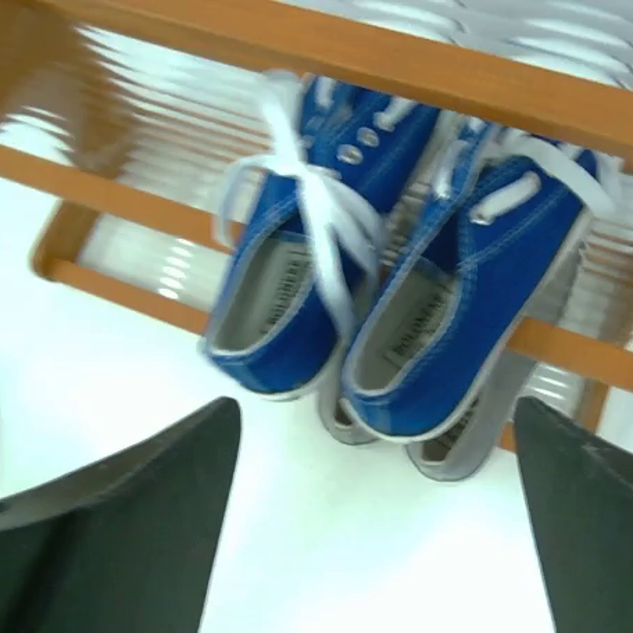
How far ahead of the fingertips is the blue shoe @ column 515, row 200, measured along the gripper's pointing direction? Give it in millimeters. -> Roughly 128 millimeters.
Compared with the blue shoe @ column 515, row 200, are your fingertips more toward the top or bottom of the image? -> Bottom.
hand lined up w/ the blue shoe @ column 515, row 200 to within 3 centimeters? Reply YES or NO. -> NO.
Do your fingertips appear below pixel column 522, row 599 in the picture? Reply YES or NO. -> NO.
